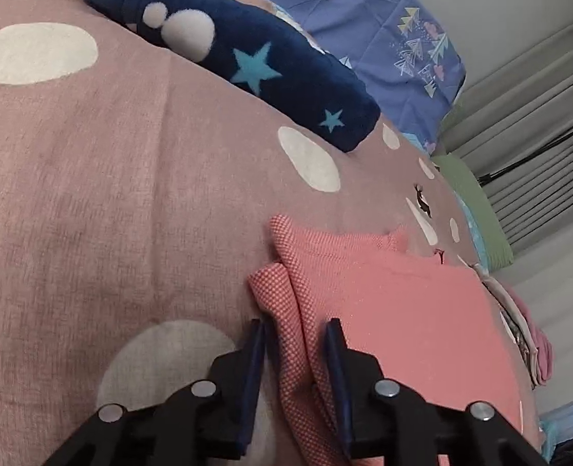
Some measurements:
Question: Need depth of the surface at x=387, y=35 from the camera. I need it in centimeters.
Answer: 86.2 centimeters

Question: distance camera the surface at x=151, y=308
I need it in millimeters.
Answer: 90 millimeters

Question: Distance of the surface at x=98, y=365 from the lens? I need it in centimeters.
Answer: 6.9 centimeters

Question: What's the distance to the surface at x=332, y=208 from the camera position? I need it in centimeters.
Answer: 21.0 centimeters

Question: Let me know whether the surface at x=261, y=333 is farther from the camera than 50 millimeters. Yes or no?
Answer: Yes

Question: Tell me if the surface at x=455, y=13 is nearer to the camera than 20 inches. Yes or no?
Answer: No

